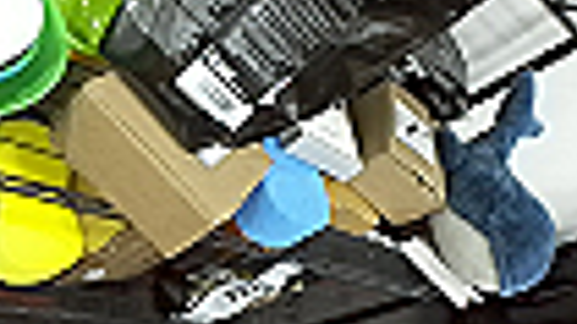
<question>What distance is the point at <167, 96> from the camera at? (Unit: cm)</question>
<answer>I'd estimate 42.7 centimeters.</answer>
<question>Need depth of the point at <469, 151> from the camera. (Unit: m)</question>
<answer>It's roughly 0.726 meters from the lens.</answer>
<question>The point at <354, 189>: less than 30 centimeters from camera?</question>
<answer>no</answer>
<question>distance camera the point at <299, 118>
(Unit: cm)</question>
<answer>About 44.1 centimeters from the camera.</answer>
